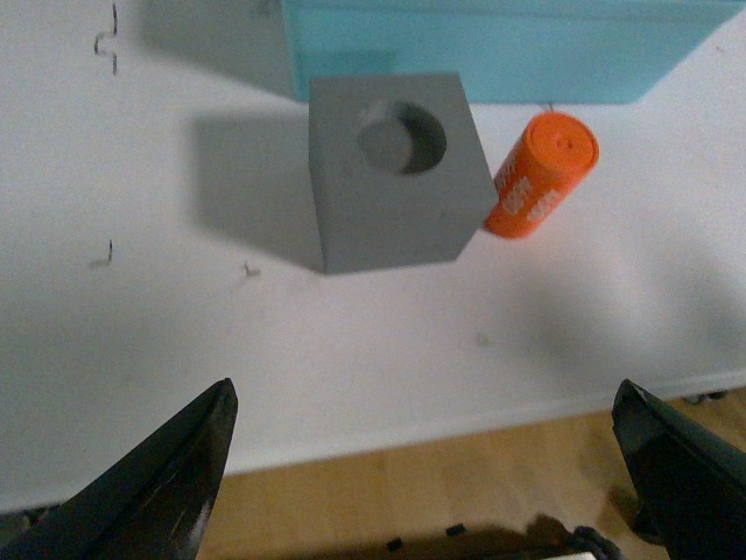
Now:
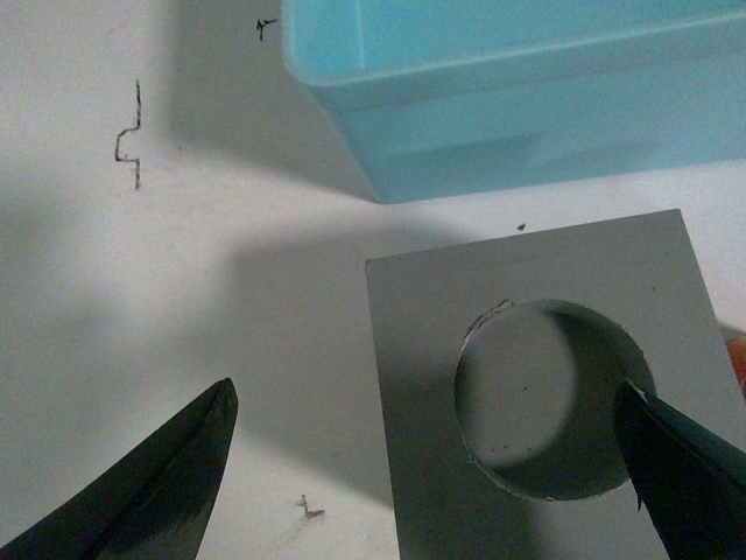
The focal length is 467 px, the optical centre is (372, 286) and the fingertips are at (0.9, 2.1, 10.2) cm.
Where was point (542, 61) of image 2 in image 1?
out of view
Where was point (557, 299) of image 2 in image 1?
[404, 101]
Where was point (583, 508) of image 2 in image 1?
[418, 176]
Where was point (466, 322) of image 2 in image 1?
[360, 106]
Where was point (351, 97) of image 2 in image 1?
out of view
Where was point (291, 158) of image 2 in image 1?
[237, 66]
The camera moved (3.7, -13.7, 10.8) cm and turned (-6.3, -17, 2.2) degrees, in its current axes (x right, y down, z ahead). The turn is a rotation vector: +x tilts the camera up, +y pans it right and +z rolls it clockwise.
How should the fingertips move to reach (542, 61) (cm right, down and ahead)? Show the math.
Match in image 1: out of view, so can't triangulate
Depth ~ 12.1 cm
Right of the camera = (x - centre x) * depth / focal length = (542 - 372) * 12.1 / 467 = 4.4 cm
Down from the camera = (y - centre y) * depth / focal length = (61 - 286) * 12.1 / 467 = -5.8 cm
Offset = (right, down, depth) - fingertips = (4.4, -5.8, 12.1) - (0.9, 2.1, 10.2) = (3.5, -7.9, 1.9) cm
Between the fingers? no
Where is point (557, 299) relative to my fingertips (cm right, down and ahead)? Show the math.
Match in image 1: (404, 101)
Lens distortion: small
Without the rotation = (404, 101) rotated by (6.3, 17, -2.2) degrees = (547, 19)
Shift in y = 19 - 299 = -280 px
Pixels from centre = 19 - 286 = -267 px
Depth = (focal length * move down - pixels from centre * move ahead) / shift = (467 * (-13.7) - (-267) * 10.8) / (-280) = (-6397.9 - (-2883.6)) / (-280) = -3514.3 / (-280) = 12.6 cm
Right of the camera = (x - centre x) * depth / focal length = (557 - 372) * 12.6 / 467 = 5.0 cm
Down from the camera = (y - centre y) * depth / focal length = (299 - 286) * 12.6 / 467 = 0.4 cm
Offset = (right, down, depth) - fingertips = (5.0, 0.4, 12.6) - (0.9, 2.1, 10.2) = (4.1, -1.7, 2.4) cm
Between the fingers? no
